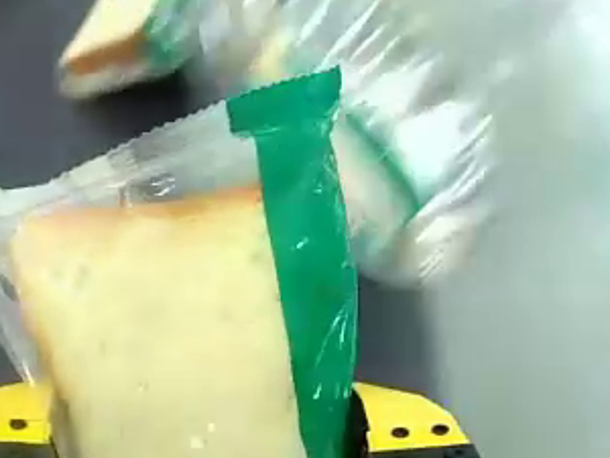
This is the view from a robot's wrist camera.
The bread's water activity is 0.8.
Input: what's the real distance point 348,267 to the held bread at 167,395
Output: Approx. 1.9 inches
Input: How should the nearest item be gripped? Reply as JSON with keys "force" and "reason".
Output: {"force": "gentle", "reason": "it is soft and could be crushed"}
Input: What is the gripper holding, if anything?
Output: A slice of bread in clear and green packaging
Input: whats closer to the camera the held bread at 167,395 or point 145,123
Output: The held bread at 167,395
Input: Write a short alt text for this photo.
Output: Wrapped bread close up, with more packages behind
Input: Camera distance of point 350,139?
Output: Approx. 10.0 inches
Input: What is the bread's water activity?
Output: 0.8
